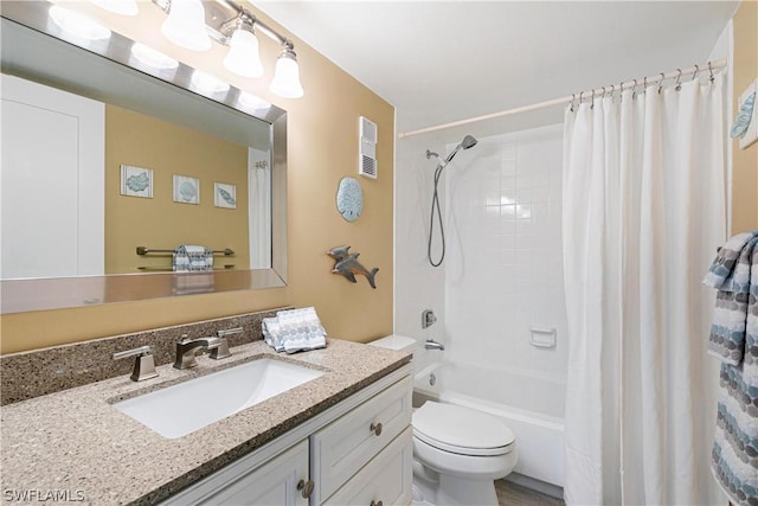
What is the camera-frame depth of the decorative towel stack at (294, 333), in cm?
120.5
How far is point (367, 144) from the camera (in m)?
1.84
